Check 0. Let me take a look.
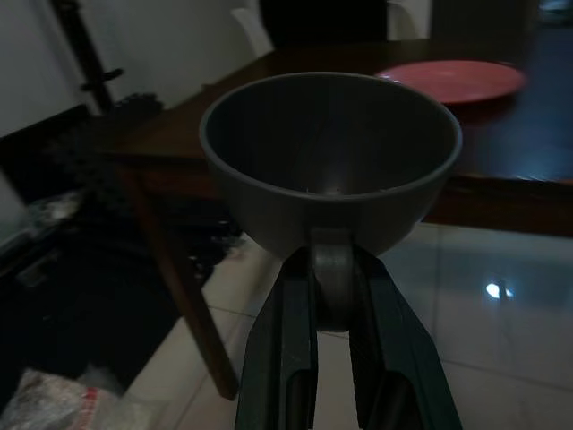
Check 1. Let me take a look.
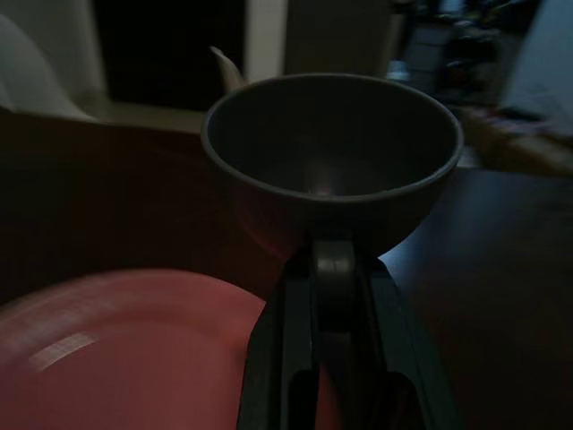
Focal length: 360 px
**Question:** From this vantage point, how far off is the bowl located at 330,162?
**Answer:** ~17 centimetres

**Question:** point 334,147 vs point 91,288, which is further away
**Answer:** point 91,288

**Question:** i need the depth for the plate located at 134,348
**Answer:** ~20 centimetres

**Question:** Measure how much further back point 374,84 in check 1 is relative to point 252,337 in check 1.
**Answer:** ~8 centimetres

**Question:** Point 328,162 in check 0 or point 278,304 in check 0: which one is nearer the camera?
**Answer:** point 278,304 in check 0

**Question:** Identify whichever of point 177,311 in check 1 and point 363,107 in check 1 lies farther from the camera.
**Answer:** point 177,311 in check 1

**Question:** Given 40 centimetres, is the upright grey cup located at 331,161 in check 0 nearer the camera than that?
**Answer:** yes

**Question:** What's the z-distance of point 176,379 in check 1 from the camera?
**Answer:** ~19 centimetres

